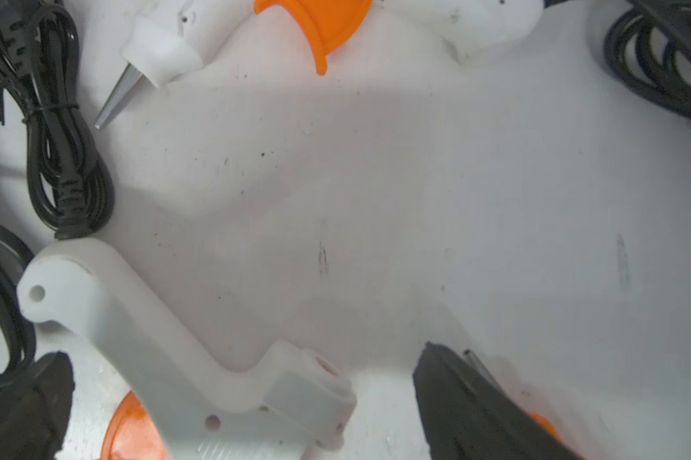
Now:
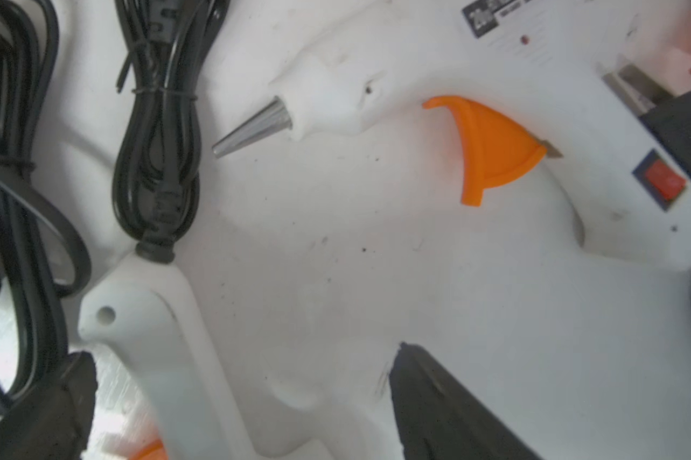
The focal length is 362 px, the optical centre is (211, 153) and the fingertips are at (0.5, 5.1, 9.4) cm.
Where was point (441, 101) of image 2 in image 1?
[265, 1]
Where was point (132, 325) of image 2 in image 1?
[62, 296]
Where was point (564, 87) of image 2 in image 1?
out of view
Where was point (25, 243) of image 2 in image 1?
out of view
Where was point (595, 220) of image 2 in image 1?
[447, 31]
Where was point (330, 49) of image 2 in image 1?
[147, 5]
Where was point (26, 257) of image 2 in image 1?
out of view
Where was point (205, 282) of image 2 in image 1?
[141, 238]
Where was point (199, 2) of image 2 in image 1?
[32, 32]
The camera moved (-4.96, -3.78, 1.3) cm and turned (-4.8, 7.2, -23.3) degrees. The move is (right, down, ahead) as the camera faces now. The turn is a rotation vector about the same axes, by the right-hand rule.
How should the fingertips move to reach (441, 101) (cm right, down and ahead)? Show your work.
Match in image 1: (265, 1)
Lens distortion: small
Corrected for the turn = (265, 1) rotated by (4.8, -7.2, 23.3) degrees = (284, -6)
Disparity in x = 284 - 441 = -157 px
Pixels from centre = 284 - 211 = 73 px
Depth = (focal length * move right - pixels from centre * move ahead) / disparity = (362 * (-4.96) - 73 * 1.3) / (-157) = (-1795.52 - 94.9) / (-157) = -1890.42 / (-157) = 12.0 cm
Right of the camera = (x - centre x) * depth / focal length = (441 - 211) * 12.0 / 362 = 7.6 cm
Down from the camera = (y - centre y) * depth / focal length = (101 - 153) * 12.0 / 362 = -1.7 cm
From the fingertips = (right, down, depth) - fingertips = (7.6, -1.7, 12.0) - (0.5, 5.1, 9.4) = (7.1, -6.8, 2.6) cm
Between the fingers? no
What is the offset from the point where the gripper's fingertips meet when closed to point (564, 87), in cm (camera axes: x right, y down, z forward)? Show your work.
Match in image 1: out of view, so can't triangulate
Depth by eye ~ 10.8 cm
Right of the camera = (x - centre x) * depth / focal length = (564 - 211) * 10.8 / 362 = 10.5 cm
Down from the camera = (y - centre y) * depth / focal length = (87 - 153) * 10.8 / 362 = -2.0 cm
From the fingertips = (right, down, depth) - fingertips = (10.5, -2.0, 10.8) - (0.5, 5.1, 9.4) = (10.0, -7.1, 1.4) cm
Between the fingers? no
